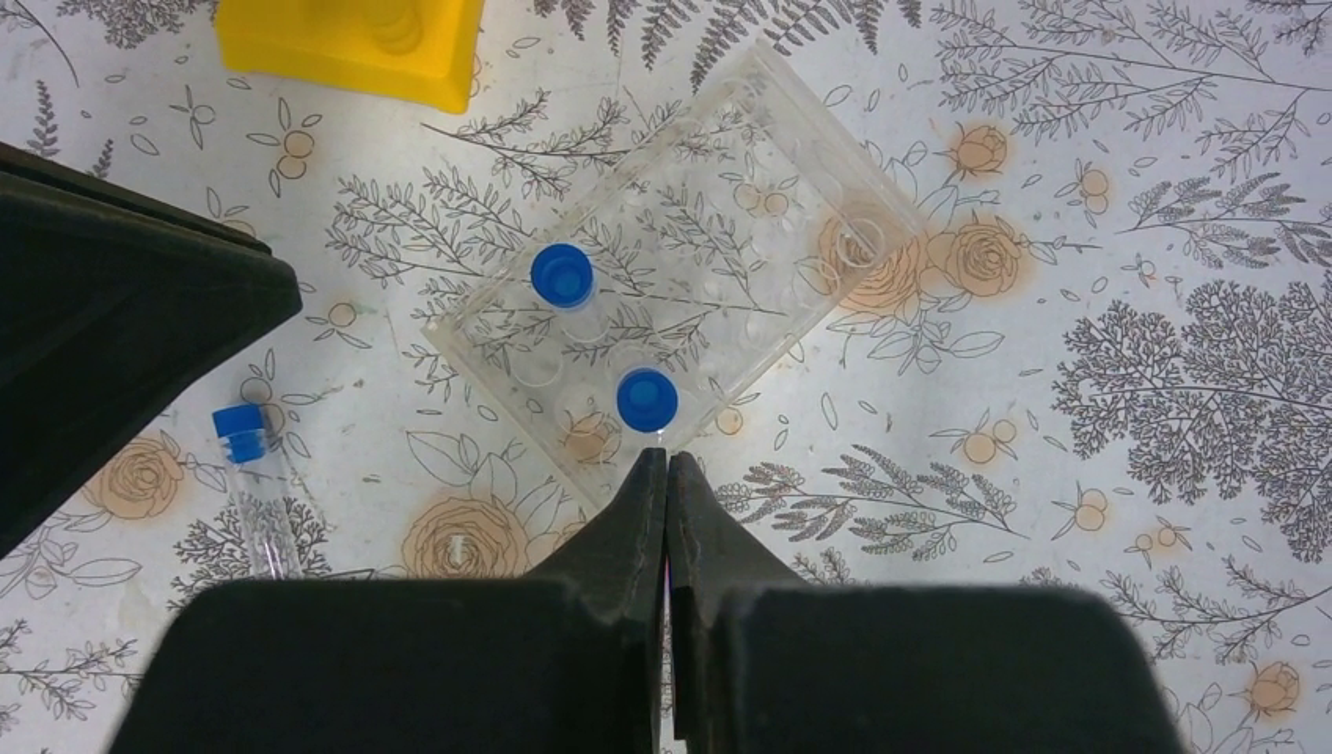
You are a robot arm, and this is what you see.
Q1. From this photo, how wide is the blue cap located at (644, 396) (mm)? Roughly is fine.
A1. About 12 mm

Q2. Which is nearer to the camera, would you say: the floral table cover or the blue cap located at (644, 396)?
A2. The blue cap

